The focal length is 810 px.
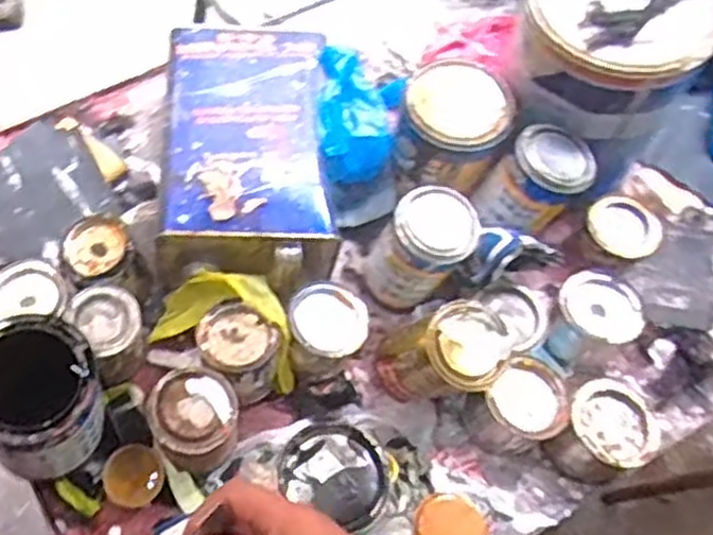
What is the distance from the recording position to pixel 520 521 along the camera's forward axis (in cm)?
74.7

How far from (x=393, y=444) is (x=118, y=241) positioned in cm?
31.2

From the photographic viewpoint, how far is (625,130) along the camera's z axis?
76.6 cm

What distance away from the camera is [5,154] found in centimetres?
76.5

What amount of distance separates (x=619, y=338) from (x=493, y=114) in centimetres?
25.0

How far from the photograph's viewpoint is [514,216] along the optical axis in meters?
0.80

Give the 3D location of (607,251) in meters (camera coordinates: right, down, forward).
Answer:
(0.235, -0.017, 0.823)

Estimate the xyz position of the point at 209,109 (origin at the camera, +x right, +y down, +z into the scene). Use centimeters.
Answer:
(-13.8, -14.8, 73.9)

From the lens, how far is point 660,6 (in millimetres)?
733

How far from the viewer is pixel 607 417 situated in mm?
742

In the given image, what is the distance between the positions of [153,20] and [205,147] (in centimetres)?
95.2

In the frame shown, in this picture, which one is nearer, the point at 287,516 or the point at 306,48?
the point at 287,516

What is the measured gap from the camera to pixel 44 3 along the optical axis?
1617 millimetres

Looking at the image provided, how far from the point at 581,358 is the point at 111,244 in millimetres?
464

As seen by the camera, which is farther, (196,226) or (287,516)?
(196,226)

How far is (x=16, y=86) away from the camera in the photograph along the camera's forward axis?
5.072 ft

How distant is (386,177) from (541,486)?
31.8 cm

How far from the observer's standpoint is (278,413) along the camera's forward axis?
2.467ft

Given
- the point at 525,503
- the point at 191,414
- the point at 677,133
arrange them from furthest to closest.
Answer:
1. the point at 677,133
2. the point at 525,503
3. the point at 191,414

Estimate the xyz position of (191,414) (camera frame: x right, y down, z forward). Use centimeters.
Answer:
(-14.0, 12.3, 67.0)

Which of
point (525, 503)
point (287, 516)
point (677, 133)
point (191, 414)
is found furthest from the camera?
point (677, 133)

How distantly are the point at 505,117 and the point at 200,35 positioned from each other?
30.8cm
